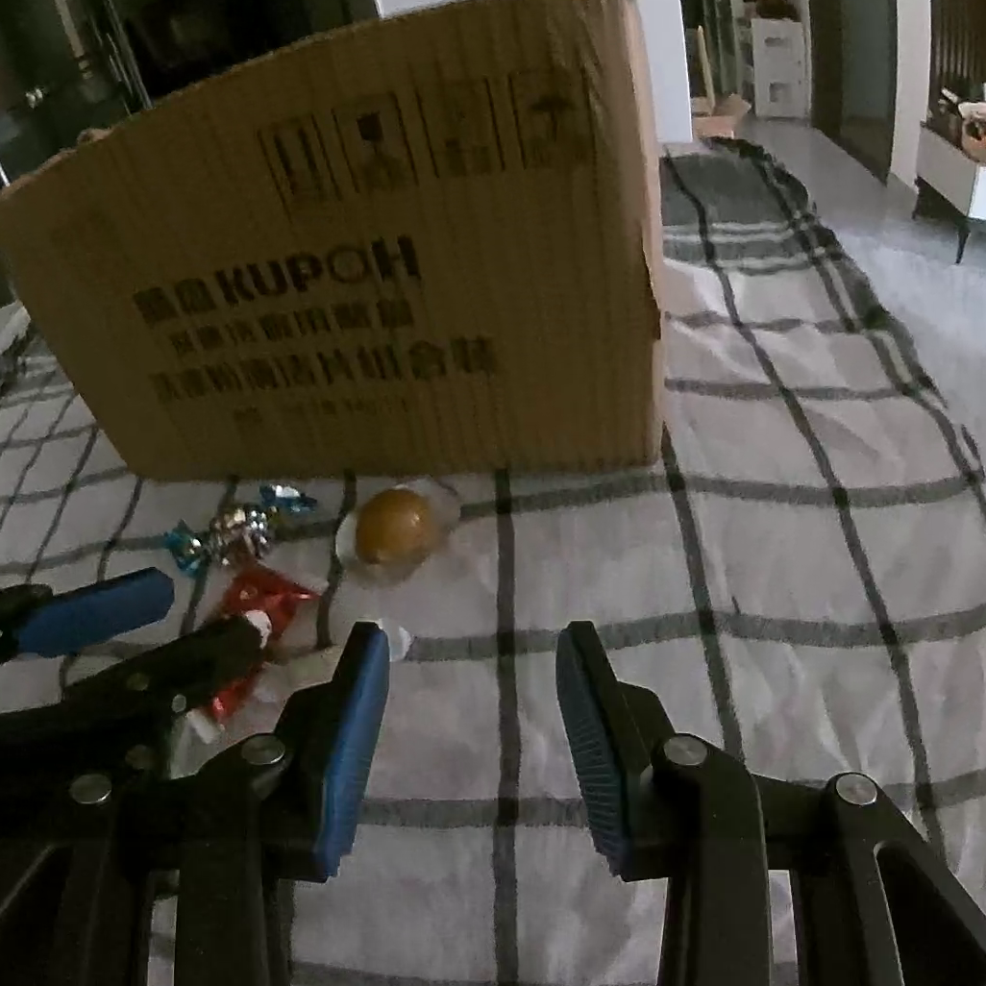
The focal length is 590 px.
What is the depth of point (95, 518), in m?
0.248
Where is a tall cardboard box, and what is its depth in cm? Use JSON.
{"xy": [375, 248], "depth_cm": 14.5}
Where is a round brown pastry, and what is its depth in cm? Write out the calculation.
Location: (396, 526)
Edges: (356, 525), (436, 525)
Span in pixels = 436 - 356 = 80 px
Actual span ≈ 2.7 cm
Distance from the camera = focal length · actual span / span in pixels = 590 · 2.7 / 80 = 19.9 cm
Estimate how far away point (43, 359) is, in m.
0.406
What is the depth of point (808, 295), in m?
0.248
